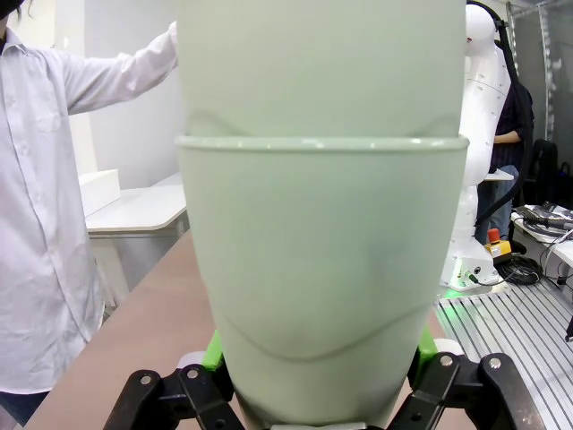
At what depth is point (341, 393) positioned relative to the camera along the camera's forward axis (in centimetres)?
8.5

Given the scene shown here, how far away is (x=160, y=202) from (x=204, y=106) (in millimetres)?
1400

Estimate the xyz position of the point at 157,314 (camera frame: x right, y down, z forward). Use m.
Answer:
(-0.244, 0.176, 0.558)

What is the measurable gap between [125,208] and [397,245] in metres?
1.436

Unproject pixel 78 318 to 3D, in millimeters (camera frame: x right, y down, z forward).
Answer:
(-447, 208, 572)

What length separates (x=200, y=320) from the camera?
54.0 cm

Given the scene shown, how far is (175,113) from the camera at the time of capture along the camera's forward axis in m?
2.719

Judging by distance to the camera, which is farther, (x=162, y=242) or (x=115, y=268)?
(x=162, y=242)

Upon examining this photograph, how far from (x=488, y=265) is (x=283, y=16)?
3.065 ft

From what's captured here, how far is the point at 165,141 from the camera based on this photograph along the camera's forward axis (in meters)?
2.528

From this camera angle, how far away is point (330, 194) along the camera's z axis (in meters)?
0.061

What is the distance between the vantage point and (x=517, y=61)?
2978 mm

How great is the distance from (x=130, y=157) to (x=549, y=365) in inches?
93.52

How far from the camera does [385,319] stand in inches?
2.97

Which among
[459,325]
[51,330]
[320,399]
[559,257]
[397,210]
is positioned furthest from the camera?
[559,257]

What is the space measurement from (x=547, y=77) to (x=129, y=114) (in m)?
4.217

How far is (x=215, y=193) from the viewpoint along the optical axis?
68 mm

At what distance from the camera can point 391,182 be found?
0.060m

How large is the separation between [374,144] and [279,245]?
2.8 centimetres

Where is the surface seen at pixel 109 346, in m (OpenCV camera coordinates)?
(-0.303, 0.214, 0.468)

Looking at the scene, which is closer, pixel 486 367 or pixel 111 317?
pixel 486 367

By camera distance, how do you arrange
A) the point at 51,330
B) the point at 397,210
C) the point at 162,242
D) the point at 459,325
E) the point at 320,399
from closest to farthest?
the point at 397,210 → the point at 320,399 → the point at 51,330 → the point at 459,325 → the point at 162,242
